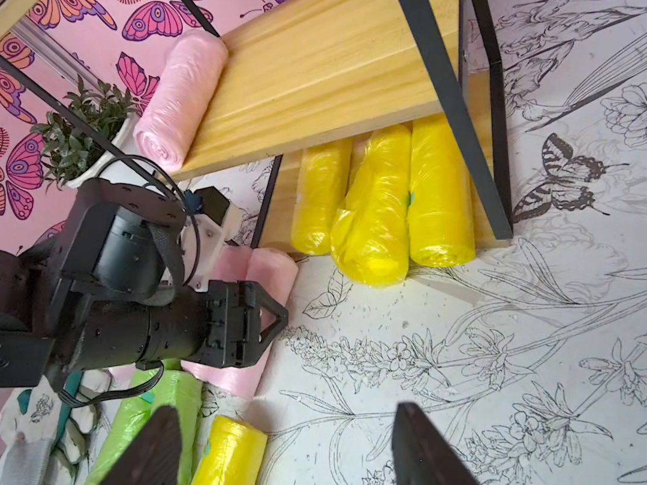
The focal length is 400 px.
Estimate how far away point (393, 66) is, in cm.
27.4
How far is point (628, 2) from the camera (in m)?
0.400
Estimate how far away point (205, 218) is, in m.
0.372
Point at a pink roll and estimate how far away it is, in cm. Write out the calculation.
Pixel: (188, 81)
Endpoints: (152, 158), (209, 34)
Size in pixels = √((209 - 152)² + (158 - 34)²) = 136 px
Actual size ≈ 13.3 cm
Distance from the camera = focal length · actual size / size in pixels = 400 · 13.3 / 136 = 39.1 cm
